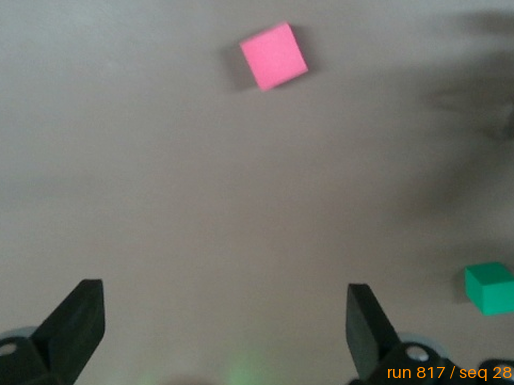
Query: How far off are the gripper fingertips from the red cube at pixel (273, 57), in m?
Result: 0.356 metres.
